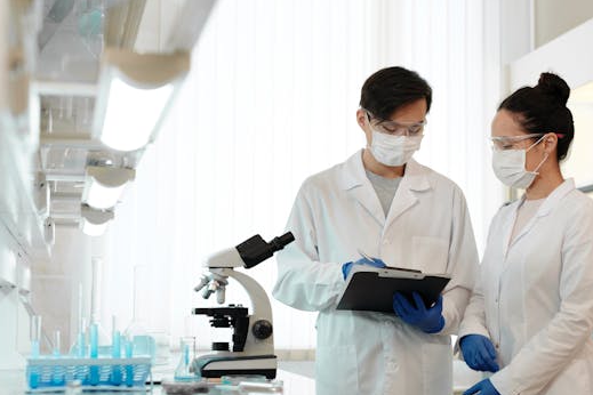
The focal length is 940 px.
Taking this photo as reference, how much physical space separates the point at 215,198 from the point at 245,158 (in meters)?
0.24

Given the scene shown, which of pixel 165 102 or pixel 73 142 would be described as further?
pixel 73 142

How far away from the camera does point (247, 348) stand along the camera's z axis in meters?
2.37

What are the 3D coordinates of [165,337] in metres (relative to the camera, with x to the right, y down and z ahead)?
(-0.42, 0.44, 3.00)

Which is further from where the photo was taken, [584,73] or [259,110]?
[259,110]

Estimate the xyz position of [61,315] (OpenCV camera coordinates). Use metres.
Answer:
(-1.07, 0.54, 4.36)

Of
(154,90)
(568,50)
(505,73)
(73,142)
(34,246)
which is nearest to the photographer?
(154,90)

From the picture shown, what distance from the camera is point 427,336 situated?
2547 millimetres

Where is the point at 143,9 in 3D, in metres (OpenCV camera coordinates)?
(-0.18, -0.23, 1.14)

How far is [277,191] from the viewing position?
14.9ft

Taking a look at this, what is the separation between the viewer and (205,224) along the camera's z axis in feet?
14.7

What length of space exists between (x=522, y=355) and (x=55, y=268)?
2.73m

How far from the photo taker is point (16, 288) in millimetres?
2839

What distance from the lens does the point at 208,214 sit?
4486 millimetres

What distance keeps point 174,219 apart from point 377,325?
2.08 meters

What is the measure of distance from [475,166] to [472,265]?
2244mm

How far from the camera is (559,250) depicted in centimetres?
232

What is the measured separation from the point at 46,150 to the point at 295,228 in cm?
92

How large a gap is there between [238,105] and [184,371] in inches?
95.8

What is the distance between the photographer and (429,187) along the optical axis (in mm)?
2652

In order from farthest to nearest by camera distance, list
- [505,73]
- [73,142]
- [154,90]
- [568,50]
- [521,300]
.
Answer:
1. [505,73]
2. [568,50]
3. [521,300]
4. [73,142]
5. [154,90]

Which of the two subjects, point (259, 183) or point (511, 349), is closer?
point (511, 349)

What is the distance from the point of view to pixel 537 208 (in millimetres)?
2489
